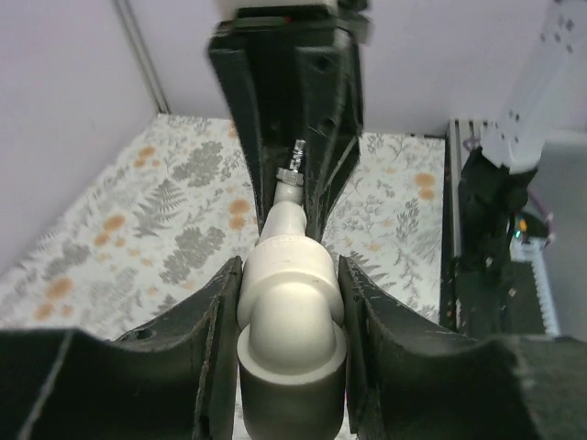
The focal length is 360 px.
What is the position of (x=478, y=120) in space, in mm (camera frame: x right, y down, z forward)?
(398, -224, 793)

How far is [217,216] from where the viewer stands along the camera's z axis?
663mm

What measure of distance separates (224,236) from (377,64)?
47.5cm

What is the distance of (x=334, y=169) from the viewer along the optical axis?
22.0 centimetres

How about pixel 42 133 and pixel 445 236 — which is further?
pixel 42 133

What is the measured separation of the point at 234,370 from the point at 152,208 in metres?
0.630

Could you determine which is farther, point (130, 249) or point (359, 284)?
point (130, 249)

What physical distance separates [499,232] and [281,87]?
1.610 feet

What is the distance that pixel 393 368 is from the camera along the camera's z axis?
0.066 m

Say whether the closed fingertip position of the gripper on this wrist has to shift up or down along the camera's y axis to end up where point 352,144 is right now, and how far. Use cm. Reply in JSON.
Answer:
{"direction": "up", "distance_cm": 6.8}

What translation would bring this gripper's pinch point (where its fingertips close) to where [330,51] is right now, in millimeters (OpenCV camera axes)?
(16, -96, 11)

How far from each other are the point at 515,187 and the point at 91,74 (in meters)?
0.810

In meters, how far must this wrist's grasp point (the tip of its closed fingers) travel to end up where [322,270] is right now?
0.031

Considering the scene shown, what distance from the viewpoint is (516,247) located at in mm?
564

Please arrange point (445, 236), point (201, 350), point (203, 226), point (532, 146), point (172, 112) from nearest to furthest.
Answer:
point (201, 350) → point (532, 146) → point (445, 236) → point (203, 226) → point (172, 112)

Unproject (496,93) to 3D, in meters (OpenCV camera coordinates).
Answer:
(0.412, -0.267, 0.742)

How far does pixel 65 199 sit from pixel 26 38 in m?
0.289

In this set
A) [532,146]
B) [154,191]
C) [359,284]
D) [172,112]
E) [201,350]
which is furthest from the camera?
[172,112]

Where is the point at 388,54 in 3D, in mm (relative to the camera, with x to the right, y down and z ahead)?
(182, -339, 727)

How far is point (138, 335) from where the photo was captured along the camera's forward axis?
0.256ft

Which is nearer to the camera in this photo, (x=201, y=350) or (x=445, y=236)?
(x=201, y=350)

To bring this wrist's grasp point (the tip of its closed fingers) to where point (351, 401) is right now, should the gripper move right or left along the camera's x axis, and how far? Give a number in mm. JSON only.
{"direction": "right", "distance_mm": 19}

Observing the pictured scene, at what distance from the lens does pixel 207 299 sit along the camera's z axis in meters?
0.102

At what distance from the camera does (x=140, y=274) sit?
591 mm

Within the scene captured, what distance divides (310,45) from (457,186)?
579mm

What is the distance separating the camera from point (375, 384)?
0.082 metres

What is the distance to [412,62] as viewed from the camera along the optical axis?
73.1 cm
